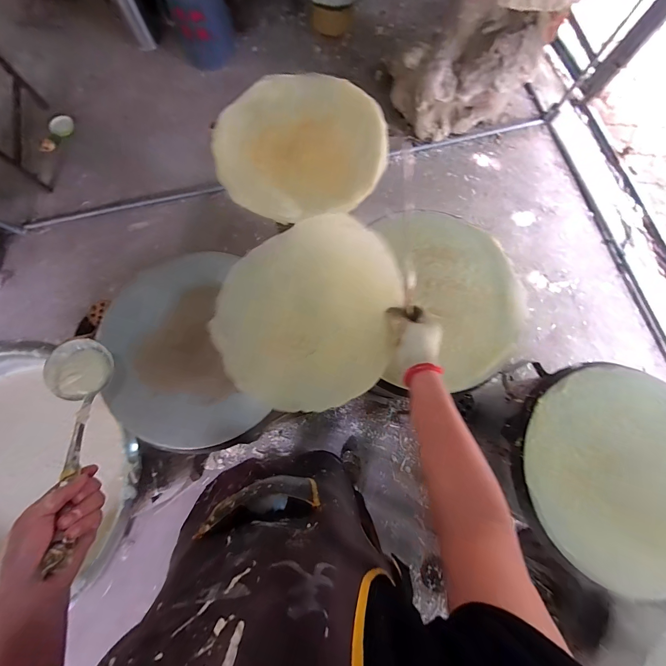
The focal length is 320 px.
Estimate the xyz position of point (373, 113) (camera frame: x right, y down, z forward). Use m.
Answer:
(0.093, -0.501, 0.733)

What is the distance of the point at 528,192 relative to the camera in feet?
5.612

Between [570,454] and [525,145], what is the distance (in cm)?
177.8

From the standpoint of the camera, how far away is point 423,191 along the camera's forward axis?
1710mm

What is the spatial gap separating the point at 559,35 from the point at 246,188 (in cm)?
237.6

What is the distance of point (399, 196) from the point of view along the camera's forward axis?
67.18 inches

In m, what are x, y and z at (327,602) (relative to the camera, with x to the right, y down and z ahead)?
(-0.004, 0.212, 0.252)

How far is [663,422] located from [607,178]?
1.840 metres

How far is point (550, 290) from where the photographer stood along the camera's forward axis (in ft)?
5.140

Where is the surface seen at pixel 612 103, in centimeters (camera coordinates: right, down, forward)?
(161.0, -132.2, 185.0)

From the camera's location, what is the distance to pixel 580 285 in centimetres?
156.3

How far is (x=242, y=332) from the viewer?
641 mm

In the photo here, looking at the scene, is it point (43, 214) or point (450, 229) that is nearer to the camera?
point (450, 229)

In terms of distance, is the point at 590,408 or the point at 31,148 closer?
the point at 590,408

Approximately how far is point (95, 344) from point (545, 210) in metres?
1.992

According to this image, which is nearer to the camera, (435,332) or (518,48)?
(435,332)

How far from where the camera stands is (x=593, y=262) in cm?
157.6

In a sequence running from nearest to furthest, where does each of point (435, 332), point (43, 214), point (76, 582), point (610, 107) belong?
1. point (435, 332)
2. point (76, 582)
3. point (43, 214)
4. point (610, 107)

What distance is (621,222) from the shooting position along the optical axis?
1.706 m

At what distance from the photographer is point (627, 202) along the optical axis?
1748 millimetres

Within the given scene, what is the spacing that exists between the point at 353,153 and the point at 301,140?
0.395 feet

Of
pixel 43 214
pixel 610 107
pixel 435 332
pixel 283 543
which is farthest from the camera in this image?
pixel 610 107

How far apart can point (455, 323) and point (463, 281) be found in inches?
3.62
